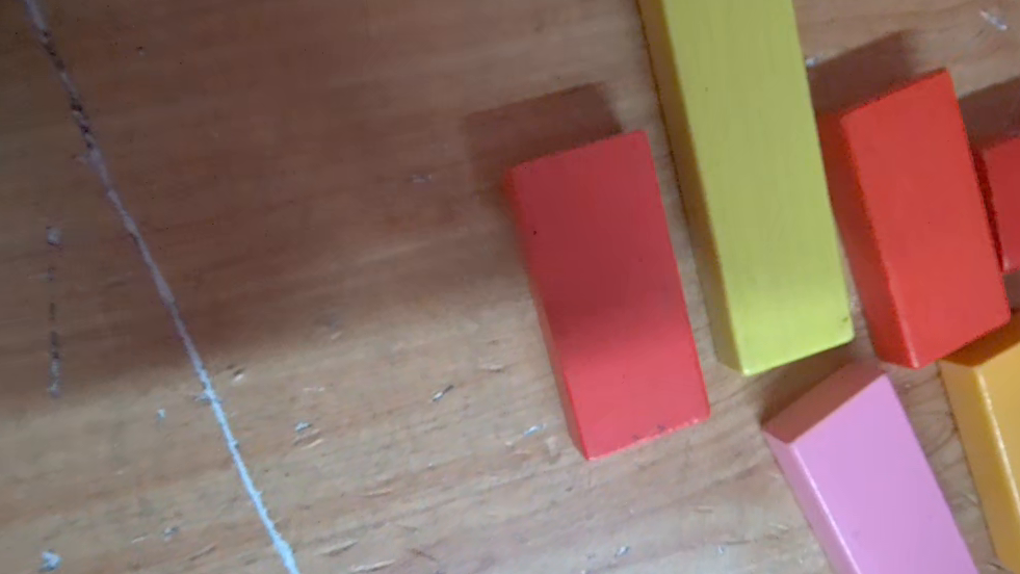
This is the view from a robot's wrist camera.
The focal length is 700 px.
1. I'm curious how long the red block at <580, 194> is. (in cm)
5.8 cm
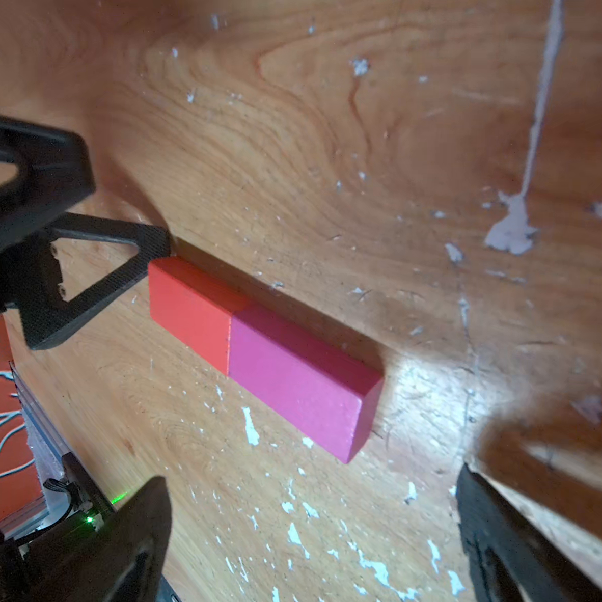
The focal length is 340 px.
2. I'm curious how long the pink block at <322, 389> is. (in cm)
6.1 cm
